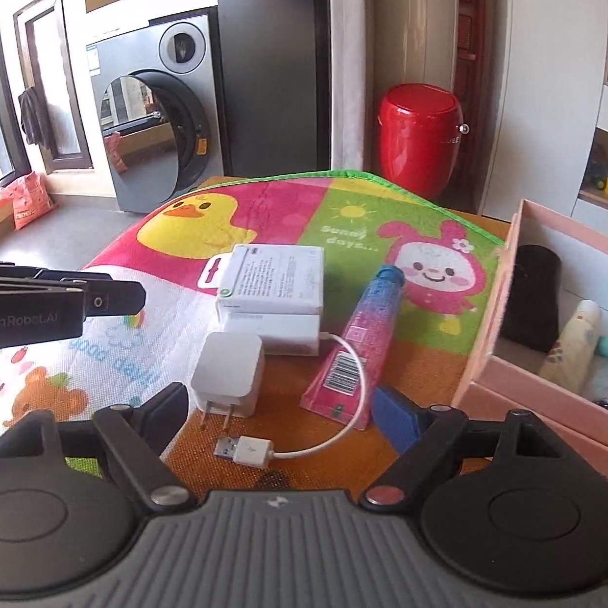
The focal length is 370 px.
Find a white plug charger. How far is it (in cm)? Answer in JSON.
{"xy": [229, 373], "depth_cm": 19.2}
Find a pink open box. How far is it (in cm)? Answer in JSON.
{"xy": [567, 412], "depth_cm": 11.5}
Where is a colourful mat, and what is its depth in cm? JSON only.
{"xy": [273, 216], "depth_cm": 35.5}
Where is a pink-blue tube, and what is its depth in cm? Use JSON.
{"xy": [361, 343], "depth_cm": 21.3}
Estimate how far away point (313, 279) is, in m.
0.24
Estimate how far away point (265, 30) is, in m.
0.87
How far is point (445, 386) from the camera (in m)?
0.20
